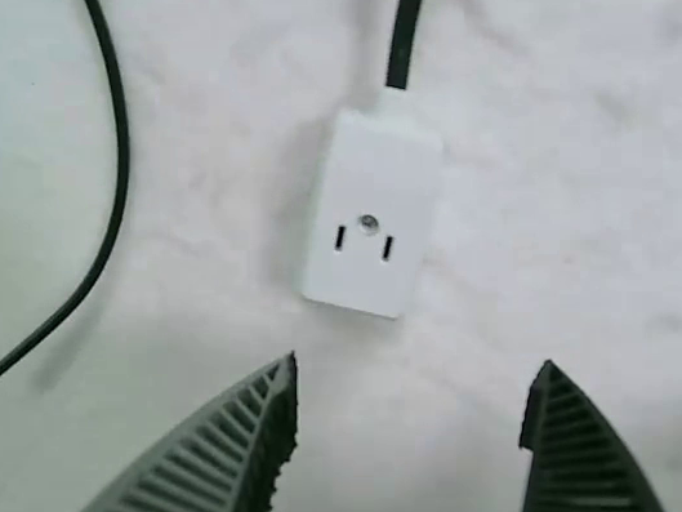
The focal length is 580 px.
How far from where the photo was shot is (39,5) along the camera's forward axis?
5.32 inches

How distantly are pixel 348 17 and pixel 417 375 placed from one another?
0.103 metres

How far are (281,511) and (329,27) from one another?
151 millimetres

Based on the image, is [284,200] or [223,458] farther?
[284,200]

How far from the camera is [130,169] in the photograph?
0.496ft

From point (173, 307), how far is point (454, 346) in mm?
83

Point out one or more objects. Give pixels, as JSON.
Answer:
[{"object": "single socket", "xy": [371, 213]}]

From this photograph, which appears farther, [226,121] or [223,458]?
[226,121]

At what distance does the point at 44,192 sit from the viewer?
0.502ft

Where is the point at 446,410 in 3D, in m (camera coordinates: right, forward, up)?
(0.033, 0.183, -0.048)

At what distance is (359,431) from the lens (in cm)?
18.5

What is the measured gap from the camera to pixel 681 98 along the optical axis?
150 mm

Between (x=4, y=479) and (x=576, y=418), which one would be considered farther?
(x=4, y=479)

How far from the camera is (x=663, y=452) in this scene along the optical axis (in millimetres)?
184

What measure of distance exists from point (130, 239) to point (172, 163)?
0.025 m

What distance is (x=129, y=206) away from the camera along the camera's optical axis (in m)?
0.155

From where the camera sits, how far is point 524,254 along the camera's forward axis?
0.536 feet

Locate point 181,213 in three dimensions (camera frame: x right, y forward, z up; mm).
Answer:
(-43, 157, 11)
